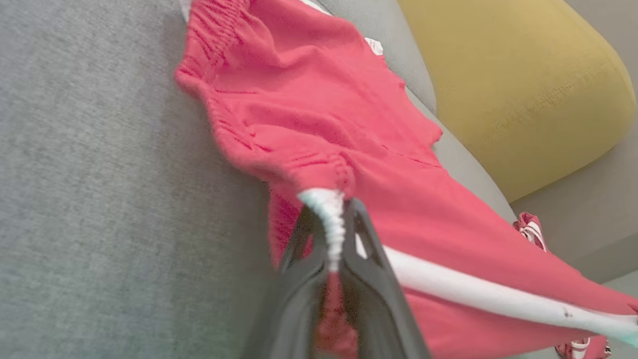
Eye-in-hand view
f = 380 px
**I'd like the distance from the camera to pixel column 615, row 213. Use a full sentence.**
The range from the camera to pixel column 615, row 213 is 0.811 m.

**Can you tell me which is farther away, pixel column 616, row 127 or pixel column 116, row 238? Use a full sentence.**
Of pixel column 616, row 127 and pixel column 116, row 238, the more remote from the camera is pixel column 616, row 127.

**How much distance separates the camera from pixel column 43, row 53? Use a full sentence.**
The picture puts pixel column 43, row 53 at a depth of 0.128 m.

